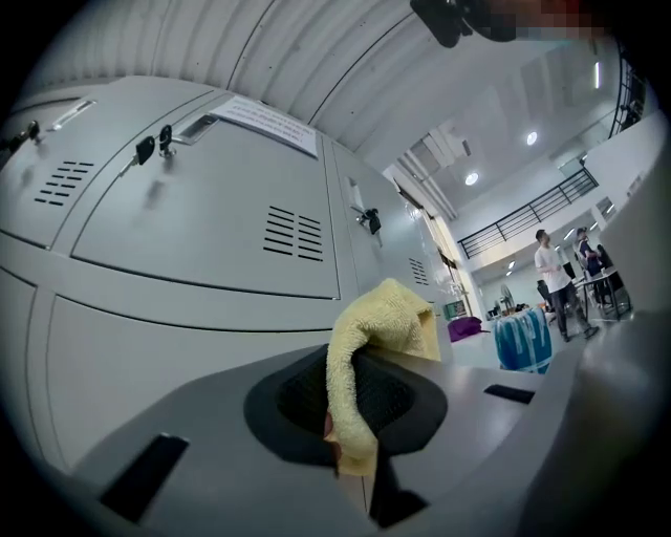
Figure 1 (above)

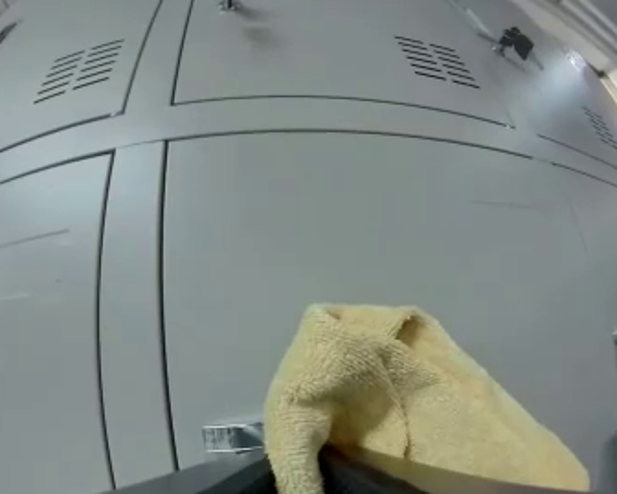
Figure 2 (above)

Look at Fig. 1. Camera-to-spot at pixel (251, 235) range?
13.7 centimetres

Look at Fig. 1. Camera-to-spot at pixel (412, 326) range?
9.7 centimetres

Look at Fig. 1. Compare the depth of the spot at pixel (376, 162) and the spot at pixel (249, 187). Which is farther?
The spot at pixel (376, 162)

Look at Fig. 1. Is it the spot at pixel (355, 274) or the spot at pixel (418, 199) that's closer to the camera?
The spot at pixel (355, 274)

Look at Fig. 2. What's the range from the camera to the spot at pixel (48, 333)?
9.6 centimetres

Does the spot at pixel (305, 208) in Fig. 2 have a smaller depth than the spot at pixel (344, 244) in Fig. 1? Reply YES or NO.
YES

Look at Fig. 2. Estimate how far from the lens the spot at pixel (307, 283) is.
12.3 centimetres

